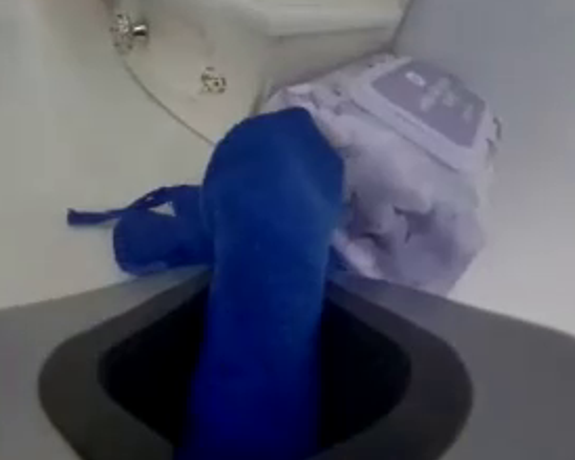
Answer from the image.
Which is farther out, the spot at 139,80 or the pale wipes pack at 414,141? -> the spot at 139,80
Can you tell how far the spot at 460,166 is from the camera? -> 112 mm
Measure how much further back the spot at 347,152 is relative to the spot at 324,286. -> 33 mm
